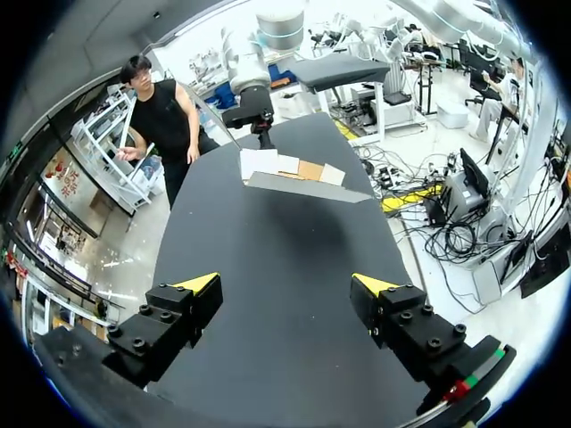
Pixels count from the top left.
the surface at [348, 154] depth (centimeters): 49.8
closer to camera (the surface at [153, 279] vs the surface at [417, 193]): surface at [153, 279]
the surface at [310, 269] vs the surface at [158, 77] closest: surface at [310, 269]
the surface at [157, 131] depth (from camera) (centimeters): 89.4
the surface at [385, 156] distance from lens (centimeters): 146.6
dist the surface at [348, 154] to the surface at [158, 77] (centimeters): 482.9
